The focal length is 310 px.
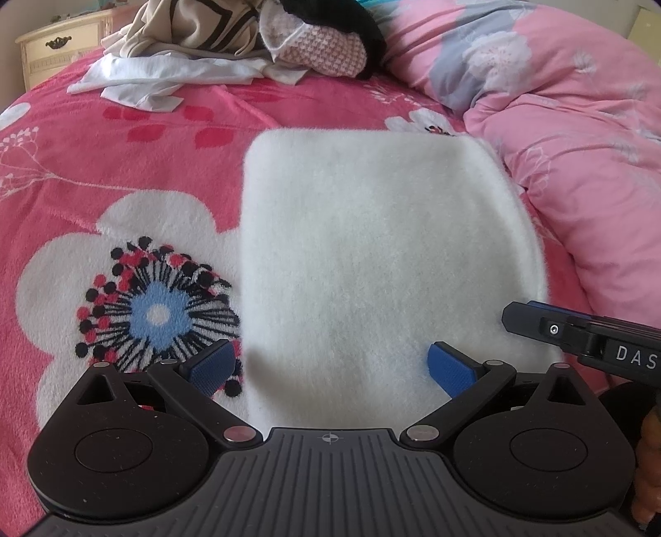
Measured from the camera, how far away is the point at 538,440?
0.162ft

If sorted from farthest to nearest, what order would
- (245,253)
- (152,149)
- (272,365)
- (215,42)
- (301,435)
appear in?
(215,42), (152,149), (245,253), (272,365), (301,435)

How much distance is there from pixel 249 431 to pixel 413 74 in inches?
25.22

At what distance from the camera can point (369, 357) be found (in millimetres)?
142

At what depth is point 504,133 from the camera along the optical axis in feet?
1.296

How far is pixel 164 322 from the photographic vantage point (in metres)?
0.171

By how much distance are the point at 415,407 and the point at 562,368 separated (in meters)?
0.075

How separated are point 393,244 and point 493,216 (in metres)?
0.087

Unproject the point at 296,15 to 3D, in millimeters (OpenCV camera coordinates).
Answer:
(-59, -419, 375)

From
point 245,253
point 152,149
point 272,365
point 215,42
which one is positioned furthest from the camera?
point 215,42

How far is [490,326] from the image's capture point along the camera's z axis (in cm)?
15.6

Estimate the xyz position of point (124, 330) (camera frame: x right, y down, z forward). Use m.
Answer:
(-0.130, 0.036, 0.160)

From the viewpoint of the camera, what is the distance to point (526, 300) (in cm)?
16.6

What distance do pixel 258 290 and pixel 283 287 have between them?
14 mm

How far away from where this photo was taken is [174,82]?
1.114 feet

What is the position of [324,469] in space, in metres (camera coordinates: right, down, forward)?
(-0.001, 0.038, 0.051)

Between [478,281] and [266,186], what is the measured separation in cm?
14.7

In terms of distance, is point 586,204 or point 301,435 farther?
point 586,204

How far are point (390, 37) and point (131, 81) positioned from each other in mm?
486

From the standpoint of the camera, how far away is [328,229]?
6.86 inches

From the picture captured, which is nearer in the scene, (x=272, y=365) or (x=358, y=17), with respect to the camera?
(x=272, y=365)

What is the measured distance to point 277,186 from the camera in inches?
7.70

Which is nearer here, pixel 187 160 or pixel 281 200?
pixel 281 200
